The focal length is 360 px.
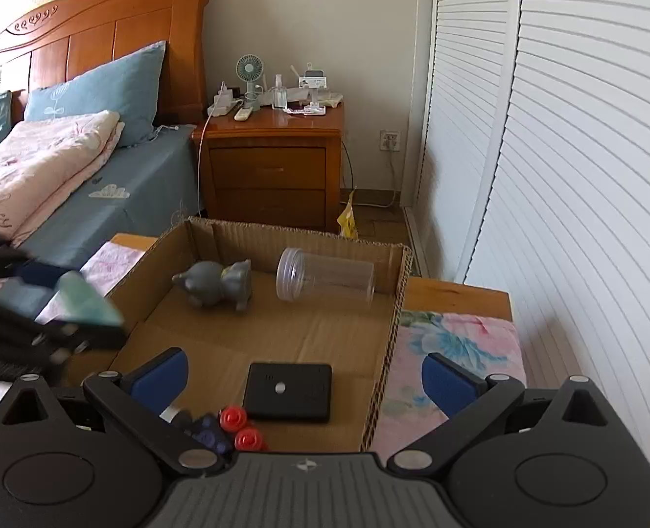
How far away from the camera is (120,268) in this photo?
0.432 m

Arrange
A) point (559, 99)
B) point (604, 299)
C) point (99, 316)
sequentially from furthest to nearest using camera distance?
point (559, 99) → point (604, 299) → point (99, 316)

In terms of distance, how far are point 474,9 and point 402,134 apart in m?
0.748

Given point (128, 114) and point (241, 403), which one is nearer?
point (241, 403)

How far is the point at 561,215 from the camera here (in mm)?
412

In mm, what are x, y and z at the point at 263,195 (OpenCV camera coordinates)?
(-203, -228, 1190)

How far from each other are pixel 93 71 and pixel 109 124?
0.314 meters

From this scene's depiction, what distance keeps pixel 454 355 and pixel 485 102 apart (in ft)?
2.067

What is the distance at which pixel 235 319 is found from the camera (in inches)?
13.79

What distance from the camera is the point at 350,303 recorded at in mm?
367

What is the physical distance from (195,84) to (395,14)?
0.784 meters

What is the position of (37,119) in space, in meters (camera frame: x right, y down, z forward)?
(-1.079, -0.558, 0.985)

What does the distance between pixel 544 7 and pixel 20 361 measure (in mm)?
669

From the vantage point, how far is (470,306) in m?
0.384

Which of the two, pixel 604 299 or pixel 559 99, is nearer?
pixel 604 299

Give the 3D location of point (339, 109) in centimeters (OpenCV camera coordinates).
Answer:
(5.4, -53.8, 119.9)

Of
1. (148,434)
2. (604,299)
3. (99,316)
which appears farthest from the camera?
(604,299)

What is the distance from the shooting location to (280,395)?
268 millimetres

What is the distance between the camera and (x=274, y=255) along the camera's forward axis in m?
0.386

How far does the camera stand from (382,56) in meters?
1.226

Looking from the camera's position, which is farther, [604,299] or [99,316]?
[604,299]

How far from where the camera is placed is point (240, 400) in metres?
0.276

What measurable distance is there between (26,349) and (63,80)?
1.582 metres
